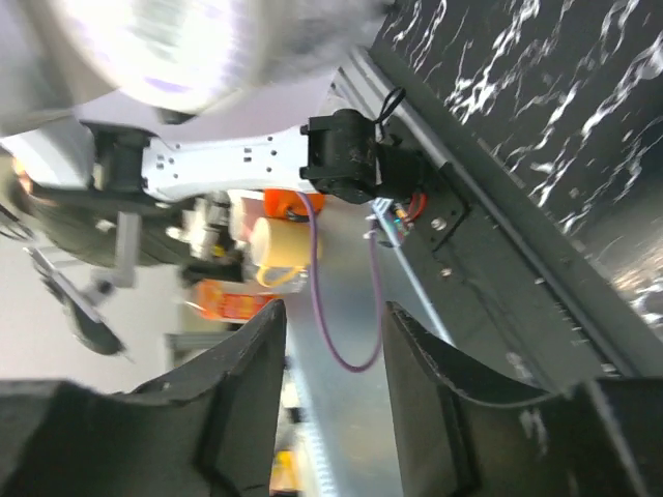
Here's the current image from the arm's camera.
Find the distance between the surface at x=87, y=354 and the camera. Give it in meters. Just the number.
2.034

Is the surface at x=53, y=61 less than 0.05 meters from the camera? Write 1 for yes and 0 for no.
0

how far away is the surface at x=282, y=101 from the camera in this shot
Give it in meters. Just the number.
0.702

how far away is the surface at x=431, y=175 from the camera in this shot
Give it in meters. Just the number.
0.469

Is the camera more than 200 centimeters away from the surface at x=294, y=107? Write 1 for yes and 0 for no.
0

